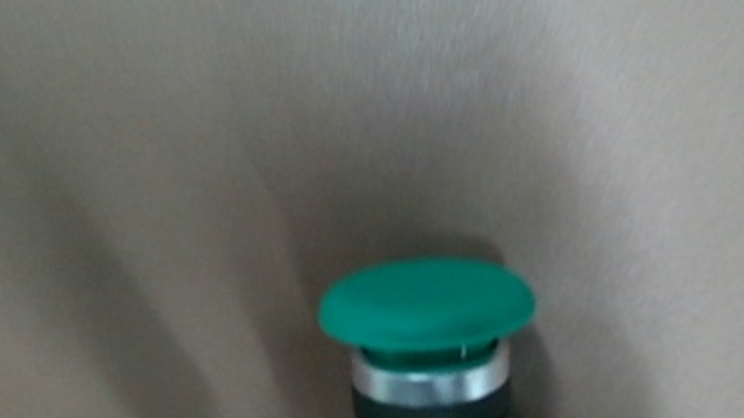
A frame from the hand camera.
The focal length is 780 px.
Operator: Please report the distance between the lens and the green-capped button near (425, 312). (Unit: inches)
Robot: 5.2
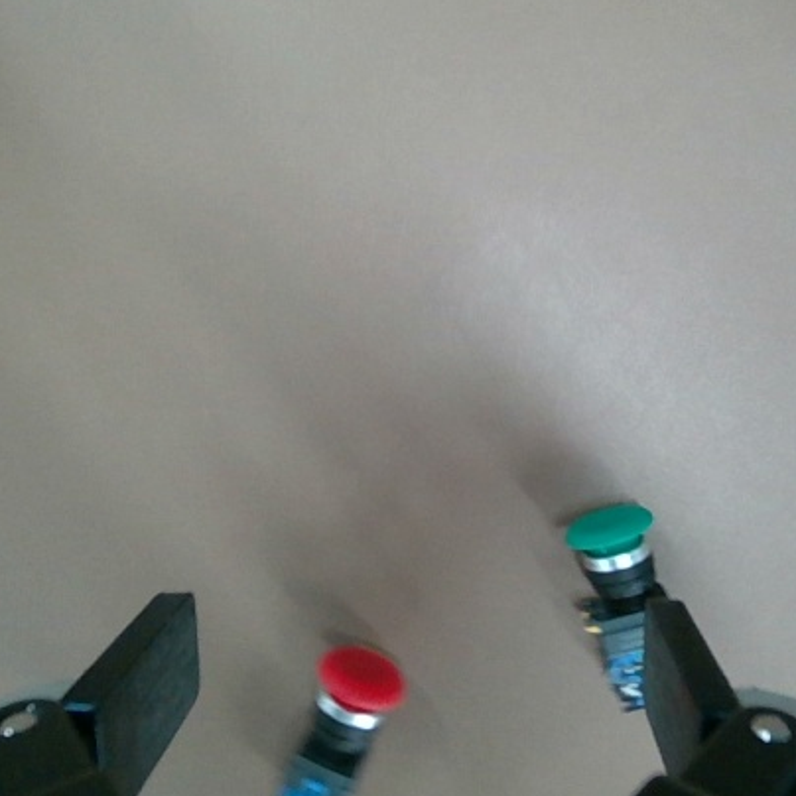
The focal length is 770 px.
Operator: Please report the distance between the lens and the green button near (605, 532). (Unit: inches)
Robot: 12.4
